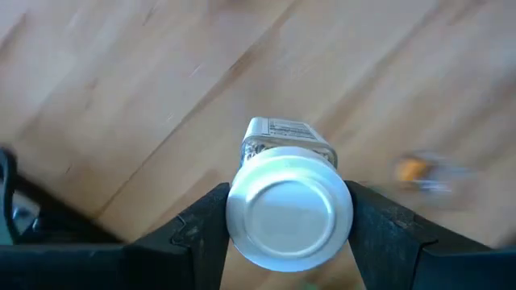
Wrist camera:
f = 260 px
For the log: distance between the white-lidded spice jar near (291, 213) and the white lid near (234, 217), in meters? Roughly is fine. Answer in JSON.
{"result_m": 0.02}

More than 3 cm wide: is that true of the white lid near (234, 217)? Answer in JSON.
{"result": true}

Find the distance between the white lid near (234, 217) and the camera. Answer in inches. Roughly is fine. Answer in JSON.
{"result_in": 3}

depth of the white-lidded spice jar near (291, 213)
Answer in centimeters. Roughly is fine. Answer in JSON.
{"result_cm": 9}

